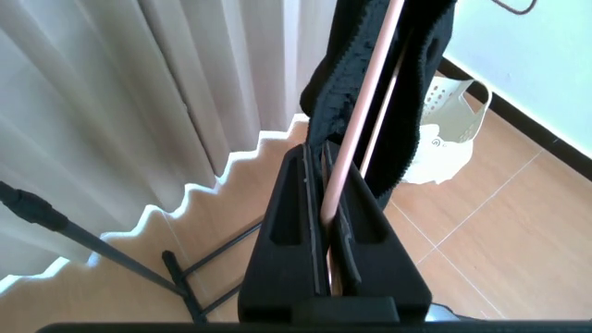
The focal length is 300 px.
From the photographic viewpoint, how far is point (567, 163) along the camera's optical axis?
53.63 inches

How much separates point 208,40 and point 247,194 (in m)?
0.672

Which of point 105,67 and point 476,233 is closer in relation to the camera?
point 105,67

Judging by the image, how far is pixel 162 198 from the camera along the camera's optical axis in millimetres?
1148

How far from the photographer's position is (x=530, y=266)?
114.8 centimetres

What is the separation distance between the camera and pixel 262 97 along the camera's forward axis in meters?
1.102

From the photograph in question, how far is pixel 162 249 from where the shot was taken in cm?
117.6

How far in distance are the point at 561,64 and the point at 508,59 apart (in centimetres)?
20.6

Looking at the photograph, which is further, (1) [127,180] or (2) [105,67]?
(1) [127,180]

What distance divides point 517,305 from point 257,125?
1177 millimetres

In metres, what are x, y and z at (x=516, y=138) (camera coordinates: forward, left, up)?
(1.465, -1.099, 0.143)

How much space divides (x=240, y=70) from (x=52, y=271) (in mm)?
1058

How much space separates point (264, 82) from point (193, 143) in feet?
1.058

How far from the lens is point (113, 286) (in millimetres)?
1119

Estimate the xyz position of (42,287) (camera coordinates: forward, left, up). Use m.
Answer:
(1.122, 0.945, -0.452)

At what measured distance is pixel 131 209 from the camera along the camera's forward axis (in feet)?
3.670

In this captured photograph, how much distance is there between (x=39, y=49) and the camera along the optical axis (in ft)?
1.980

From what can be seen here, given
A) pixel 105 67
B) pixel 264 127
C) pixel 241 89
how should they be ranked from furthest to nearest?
1. pixel 264 127
2. pixel 241 89
3. pixel 105 67

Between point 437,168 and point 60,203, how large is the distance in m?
1.229

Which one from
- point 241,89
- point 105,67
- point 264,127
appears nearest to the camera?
point 105,67

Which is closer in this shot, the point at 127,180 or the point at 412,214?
the point at 127,180

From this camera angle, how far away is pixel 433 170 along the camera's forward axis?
1.070 metres

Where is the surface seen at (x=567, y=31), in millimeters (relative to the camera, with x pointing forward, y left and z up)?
(1141, -1048, 518)
